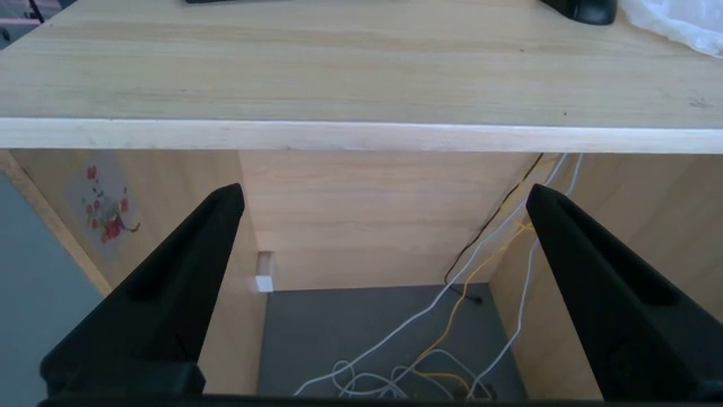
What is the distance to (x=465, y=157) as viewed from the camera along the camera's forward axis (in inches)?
34.13

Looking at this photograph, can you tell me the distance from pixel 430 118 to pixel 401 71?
2.20 inches

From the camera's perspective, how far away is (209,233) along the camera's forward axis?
10.3 cm

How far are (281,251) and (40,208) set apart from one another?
0.792 meters

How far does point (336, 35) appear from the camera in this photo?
28.9 cm

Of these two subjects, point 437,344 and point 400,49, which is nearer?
point 400,49

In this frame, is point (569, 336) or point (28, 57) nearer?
point (28, 57)

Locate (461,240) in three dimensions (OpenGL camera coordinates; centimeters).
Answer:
(30.3, -8.1, -107.8)

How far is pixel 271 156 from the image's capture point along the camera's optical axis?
812 mm

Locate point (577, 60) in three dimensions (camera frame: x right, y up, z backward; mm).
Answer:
(176, 121, -292)

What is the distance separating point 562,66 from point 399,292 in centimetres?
99.9

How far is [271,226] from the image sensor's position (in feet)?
3.169

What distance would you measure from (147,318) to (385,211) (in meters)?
0.900

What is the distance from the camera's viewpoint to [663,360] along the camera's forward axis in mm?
73

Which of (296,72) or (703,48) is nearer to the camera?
(296,72)

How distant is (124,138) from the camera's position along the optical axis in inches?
8.03

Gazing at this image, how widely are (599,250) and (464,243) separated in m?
1.022

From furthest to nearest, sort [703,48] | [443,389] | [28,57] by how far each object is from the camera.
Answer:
[443,389] > [703,48] > [28,57]

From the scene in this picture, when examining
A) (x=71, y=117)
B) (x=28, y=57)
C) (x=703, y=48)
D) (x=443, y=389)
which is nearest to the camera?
(x=71, y=117)

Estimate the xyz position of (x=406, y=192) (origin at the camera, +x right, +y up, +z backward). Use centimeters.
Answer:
(12.2, 4.9, -92.6)

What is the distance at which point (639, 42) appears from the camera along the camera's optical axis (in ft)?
1.074

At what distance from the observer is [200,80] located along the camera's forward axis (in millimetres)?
231

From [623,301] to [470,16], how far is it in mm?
326
